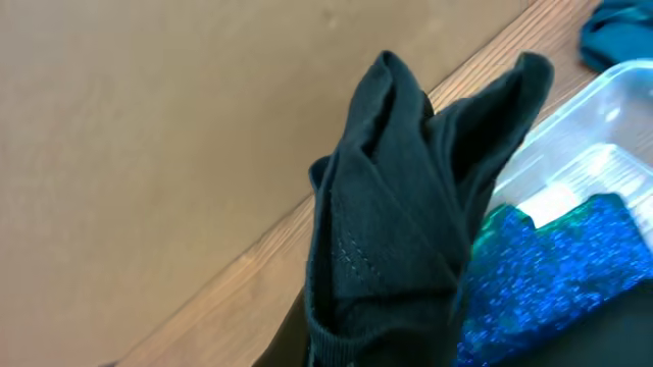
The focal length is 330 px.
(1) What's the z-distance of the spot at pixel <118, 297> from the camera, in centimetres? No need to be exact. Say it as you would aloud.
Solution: Fifty-one centimetres
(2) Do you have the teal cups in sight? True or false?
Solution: False
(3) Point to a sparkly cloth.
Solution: <556, 275>
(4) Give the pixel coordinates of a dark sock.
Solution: <398, 224>
